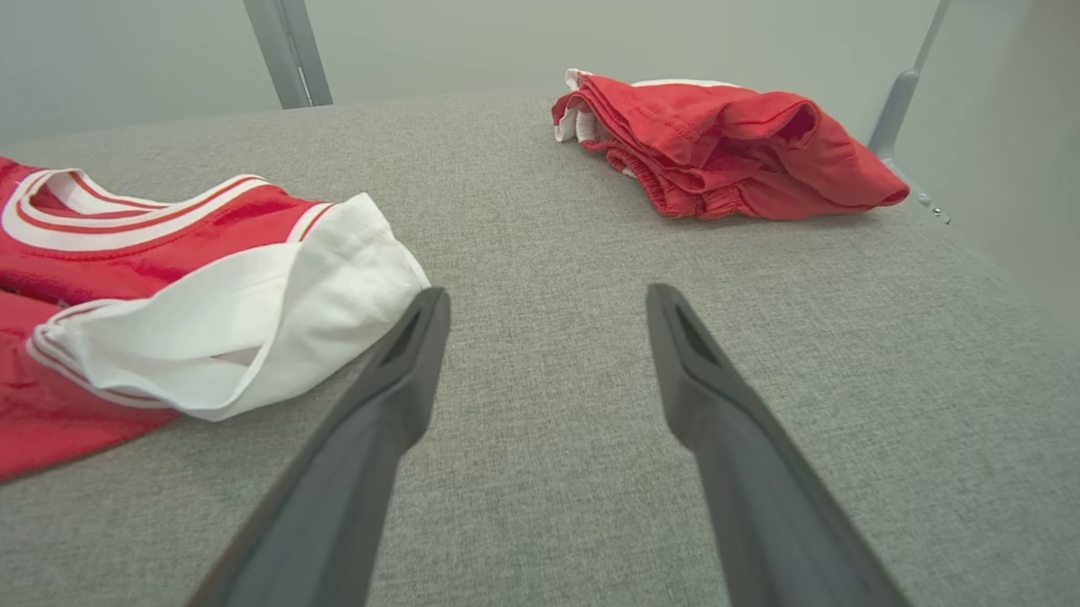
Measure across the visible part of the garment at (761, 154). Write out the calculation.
True size: about 19.1 cm
Edge pixels: (557, 136), (885, 166)
Size in pixels = sqrt((885 - 557)^2 + (166 - 136)^2) = 329 px
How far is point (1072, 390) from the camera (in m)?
0.195
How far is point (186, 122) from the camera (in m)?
0.387
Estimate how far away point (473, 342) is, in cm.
20.9
